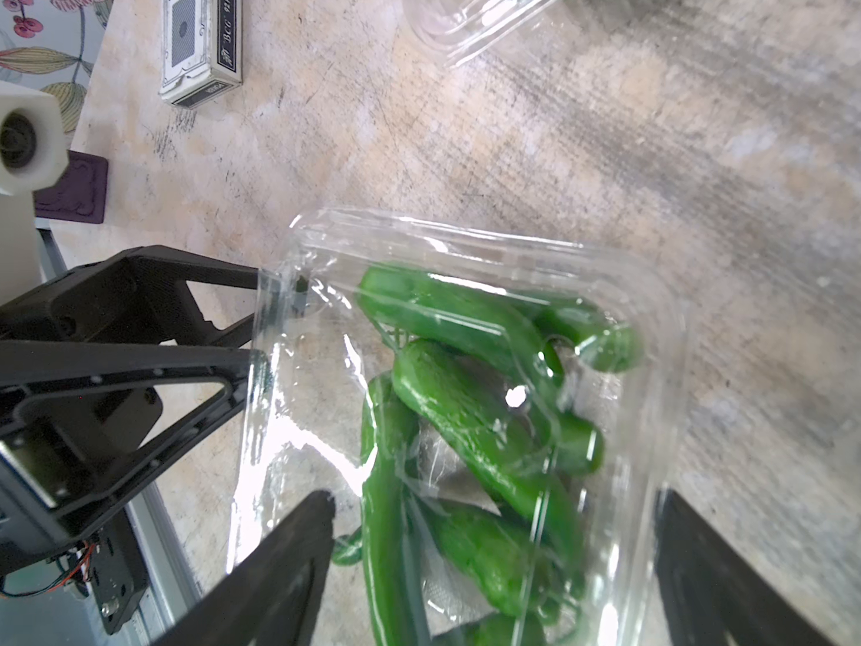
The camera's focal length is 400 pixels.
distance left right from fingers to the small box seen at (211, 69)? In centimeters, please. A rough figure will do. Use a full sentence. With respect to the gripper tips, the lateral displacement of the small box is 17 cm left.
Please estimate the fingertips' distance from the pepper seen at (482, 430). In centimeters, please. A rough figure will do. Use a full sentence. Distance from the claw tips to the pepper seen at (482, 430) is estimated at 3 cm.
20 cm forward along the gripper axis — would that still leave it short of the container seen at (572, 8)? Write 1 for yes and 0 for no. 0
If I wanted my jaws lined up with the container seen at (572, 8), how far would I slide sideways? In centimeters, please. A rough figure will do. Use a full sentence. The off-center distance of the container seen at (572, 8) from the gripper centerline is 3 cm right.
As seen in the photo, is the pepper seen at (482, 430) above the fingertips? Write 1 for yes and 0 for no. 1.
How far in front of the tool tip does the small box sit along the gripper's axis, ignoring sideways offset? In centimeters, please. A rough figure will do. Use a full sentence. The gripper's remaining advance to be level with the small box is 20 cm.
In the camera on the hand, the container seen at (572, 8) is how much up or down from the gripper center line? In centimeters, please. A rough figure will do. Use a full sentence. Looking through the wrist camera, the vertical separation between the gripper's forward line and the container seen at (572, 8) is 11 cm up.
